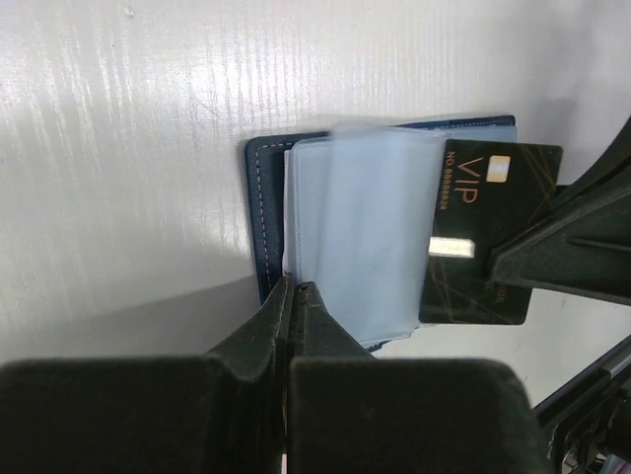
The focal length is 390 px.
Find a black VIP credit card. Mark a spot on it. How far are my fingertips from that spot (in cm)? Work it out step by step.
Where the fingertips would meet: at (301, 290), depth ≈ 14.9 cm
Black VIP credit card: at (496, 188), depth ≈ 16.7 cm
Forward = object depth - fingertip depth = 16.7 - 14.9 = 1.8 cm
Right of the fingertips ≈ 8.4 cm
Down from the fingertips ≈ -4.2 cm
Total distance = √(forward² + right² + down²) = √(1.8² + 8.4² + (-4.2)²) = 9.6 cm
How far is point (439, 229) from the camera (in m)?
0.173
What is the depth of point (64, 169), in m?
0.107
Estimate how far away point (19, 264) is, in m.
0.105
